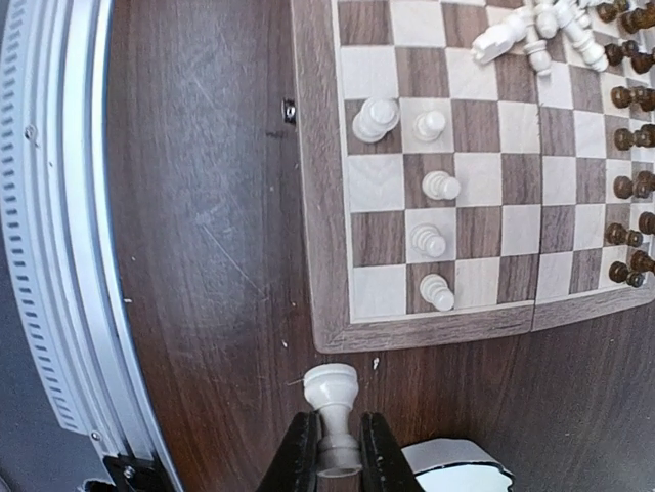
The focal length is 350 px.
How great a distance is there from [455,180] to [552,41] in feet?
0.398

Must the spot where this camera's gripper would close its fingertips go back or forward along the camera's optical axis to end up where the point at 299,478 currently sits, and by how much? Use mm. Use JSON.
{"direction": "back", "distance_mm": 32}

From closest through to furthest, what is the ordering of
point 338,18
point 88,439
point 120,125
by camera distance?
1. point 338,18
2. point 120,125
3. point 88,439

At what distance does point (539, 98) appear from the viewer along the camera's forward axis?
17.2 cm

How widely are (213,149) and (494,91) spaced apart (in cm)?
17.2

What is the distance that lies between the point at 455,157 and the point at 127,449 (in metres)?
0.366

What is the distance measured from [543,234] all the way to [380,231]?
10.5cm

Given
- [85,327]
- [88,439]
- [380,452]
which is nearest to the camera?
[380,452]

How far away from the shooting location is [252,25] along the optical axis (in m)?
0.186

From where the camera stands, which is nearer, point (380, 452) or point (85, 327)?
point (380, 452)

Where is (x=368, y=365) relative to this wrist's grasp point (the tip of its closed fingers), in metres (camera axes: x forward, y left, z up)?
(0.140, -0.024, -0.030)

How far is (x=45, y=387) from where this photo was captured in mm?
237

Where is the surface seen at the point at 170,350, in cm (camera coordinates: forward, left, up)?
(22.9, 11.9, -7.8)

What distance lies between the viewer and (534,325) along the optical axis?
20.1cm

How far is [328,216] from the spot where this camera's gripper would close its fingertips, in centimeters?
11.7

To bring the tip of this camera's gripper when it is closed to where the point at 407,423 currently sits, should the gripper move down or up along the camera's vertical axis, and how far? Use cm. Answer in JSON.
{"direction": "down", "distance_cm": 8.7}

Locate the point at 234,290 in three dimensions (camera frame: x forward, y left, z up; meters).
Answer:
(0.220, 0.064, -0.031)

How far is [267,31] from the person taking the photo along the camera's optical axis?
18.7 cm

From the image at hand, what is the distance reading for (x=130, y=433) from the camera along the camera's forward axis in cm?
24.6

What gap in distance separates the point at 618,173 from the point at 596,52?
0.276 feet

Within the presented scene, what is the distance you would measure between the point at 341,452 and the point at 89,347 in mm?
251

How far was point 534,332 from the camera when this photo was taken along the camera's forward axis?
0.231m

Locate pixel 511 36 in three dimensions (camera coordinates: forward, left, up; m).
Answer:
(0.151, -0.099, 0.114)

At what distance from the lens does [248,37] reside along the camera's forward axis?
18.7 centimetres

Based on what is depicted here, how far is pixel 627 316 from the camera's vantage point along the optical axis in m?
0.231

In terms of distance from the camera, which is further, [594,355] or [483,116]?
[594,355]

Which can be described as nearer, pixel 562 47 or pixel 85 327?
pixel 562 47
